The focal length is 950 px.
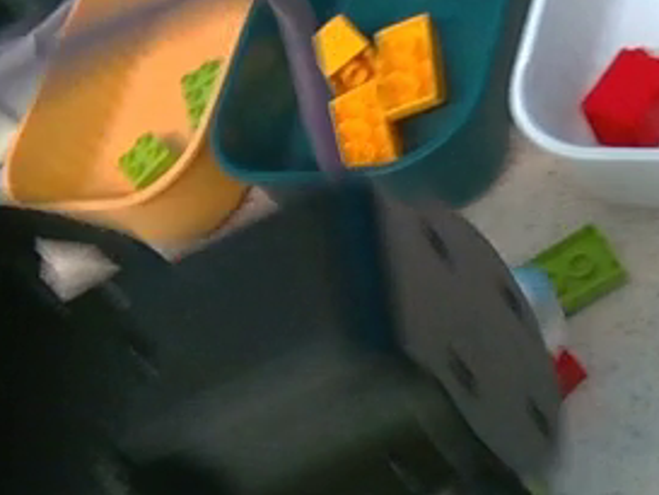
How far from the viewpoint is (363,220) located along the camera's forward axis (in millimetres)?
152

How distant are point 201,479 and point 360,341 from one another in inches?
1.73

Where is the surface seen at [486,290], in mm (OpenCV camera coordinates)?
(30, 8, 178)

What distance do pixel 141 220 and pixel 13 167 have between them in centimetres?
11.4

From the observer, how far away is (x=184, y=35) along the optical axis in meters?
0.694

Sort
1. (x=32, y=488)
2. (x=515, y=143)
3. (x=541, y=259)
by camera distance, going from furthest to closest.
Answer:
(x=515, y=143)
(x=541, y=259)
(x=32, y=488)

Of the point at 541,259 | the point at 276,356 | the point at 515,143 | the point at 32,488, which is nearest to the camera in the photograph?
the point at 276,356

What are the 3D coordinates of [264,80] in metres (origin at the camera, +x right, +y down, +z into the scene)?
(-0.038, -0.097, 0.560)

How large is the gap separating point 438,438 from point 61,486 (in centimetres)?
6.6

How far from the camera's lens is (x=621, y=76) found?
1.474 feet

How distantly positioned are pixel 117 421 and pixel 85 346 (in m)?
0.021

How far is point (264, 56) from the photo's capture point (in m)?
0.561

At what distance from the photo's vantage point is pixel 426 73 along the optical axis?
1.733 ft

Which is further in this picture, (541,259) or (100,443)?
(541,259)

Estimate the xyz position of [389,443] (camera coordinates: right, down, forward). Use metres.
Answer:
(0.010, 0.032, 0.154)

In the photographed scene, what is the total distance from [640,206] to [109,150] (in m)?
0.373

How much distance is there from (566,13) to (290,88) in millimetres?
176

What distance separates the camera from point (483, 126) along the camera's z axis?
0.457 m

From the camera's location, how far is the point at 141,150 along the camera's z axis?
62.3 cm

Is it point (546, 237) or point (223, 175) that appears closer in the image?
point (546, 237)

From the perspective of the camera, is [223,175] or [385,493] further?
[223,175]

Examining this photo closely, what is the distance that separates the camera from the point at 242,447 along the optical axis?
0.506ft

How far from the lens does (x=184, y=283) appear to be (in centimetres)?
16.7
